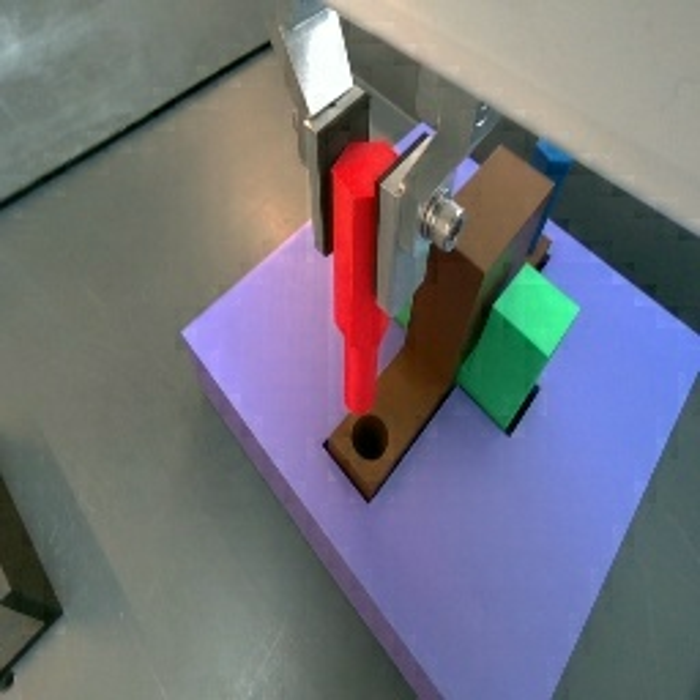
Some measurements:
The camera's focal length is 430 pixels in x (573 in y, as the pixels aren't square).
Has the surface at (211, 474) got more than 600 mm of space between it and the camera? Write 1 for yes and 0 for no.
0
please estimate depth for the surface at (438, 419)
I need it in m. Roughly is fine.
Estimated at 0.23 m.
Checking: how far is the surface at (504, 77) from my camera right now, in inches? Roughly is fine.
That's 3 in.
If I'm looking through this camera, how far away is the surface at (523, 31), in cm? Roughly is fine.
6 cm from the camera.
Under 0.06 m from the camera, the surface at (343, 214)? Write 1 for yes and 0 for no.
0
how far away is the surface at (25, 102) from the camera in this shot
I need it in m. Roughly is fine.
Estimated at 0.37 m.
